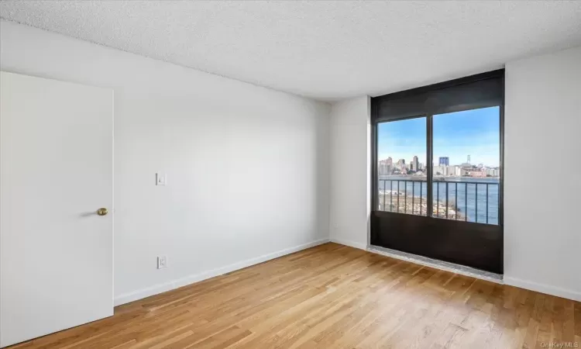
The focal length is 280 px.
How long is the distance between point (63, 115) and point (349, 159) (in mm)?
3761

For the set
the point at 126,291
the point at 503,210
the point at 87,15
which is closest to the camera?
the point at 87,15

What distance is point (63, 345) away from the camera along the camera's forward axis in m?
2.05

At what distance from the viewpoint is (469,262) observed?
3555 millimetres

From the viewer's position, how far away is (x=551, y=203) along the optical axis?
2.86 m

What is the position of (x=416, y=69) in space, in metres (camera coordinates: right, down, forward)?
(1.48, -1.24, 3.27)

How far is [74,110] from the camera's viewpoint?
7.66 ft

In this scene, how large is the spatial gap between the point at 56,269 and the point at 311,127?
12.0 ft

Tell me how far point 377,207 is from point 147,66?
373 cm

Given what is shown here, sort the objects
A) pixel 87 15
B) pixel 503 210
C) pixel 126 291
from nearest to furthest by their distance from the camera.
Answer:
pixel 87 15, pixel 126 291, pixel 503 210

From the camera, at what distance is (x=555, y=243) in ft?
9.32

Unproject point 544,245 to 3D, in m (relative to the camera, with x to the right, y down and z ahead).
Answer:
(2.66, 0.74, 2.90)

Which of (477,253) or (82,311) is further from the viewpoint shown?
(477,253)

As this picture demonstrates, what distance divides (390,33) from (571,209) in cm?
251

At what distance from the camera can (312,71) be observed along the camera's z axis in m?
3.33

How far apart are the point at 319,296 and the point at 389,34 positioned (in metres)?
2.57

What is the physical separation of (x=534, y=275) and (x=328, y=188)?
2.91 m

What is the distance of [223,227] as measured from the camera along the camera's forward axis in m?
3.50

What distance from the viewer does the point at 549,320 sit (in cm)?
238

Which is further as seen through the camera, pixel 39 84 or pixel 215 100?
pixel 215 100

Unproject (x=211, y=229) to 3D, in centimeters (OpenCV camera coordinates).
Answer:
(-96, 67, 338)

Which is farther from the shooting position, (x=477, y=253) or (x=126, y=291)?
(x=477, y=253)

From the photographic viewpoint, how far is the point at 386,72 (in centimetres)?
338
